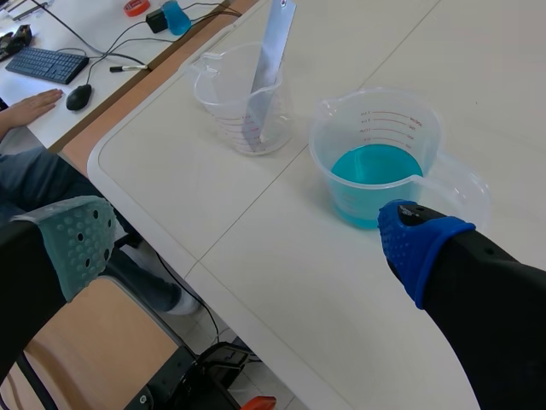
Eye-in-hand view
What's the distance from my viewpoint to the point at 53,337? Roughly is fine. around 23 in
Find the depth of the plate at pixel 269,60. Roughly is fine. around 12 in
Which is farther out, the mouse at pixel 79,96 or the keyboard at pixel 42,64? the keyboard
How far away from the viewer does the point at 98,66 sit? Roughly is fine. around 41 in
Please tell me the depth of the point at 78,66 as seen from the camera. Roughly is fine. around 41 in
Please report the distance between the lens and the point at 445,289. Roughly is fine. around 3 in
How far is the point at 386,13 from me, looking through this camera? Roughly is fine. around 18 in
